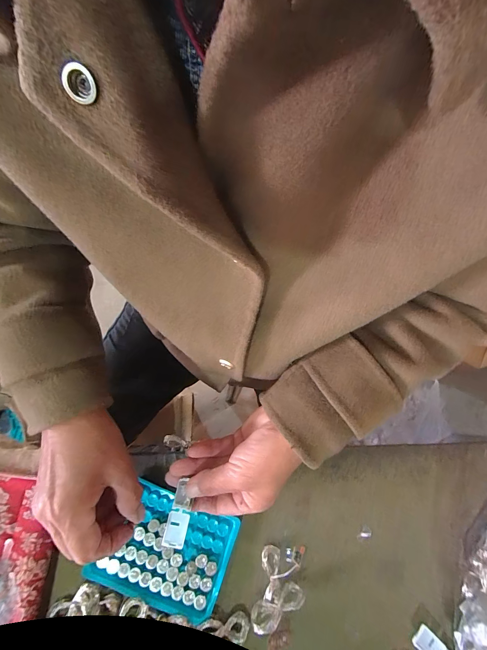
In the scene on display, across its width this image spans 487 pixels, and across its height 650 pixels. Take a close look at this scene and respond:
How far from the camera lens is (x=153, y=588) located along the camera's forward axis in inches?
10.46

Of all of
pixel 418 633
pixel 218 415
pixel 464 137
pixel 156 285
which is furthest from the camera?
pixel 218 415

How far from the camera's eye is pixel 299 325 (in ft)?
0.700

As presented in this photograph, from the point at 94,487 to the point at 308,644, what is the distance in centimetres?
25.4

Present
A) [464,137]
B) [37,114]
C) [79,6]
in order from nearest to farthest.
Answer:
[79,6] → [464,137] → [37,114]

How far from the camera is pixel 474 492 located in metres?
0.310

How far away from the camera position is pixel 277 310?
22.0cm

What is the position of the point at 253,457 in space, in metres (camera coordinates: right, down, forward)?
(0.009, 0.113, 0.236)

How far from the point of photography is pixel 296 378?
0.847 feet

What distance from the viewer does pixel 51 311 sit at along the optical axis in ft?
0.787

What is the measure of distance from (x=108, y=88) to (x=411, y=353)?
0.257 m

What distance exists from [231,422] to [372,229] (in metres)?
0.902

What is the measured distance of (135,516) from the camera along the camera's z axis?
0.241 metres

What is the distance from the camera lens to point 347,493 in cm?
30.5

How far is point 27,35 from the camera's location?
85 mm

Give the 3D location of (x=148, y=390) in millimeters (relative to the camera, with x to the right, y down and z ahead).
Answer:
(-153, 105, 447)

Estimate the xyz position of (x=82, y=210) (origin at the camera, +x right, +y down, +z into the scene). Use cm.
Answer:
(-10.0, -7.1, 17.2)

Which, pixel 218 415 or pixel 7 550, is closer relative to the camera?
pixel 7 550

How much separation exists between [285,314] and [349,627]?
31.7 centimetres

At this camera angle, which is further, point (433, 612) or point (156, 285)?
point (433, 612)

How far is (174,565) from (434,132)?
387 mm

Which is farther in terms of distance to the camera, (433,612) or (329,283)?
(433,612)

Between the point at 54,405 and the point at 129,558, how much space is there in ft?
0.573
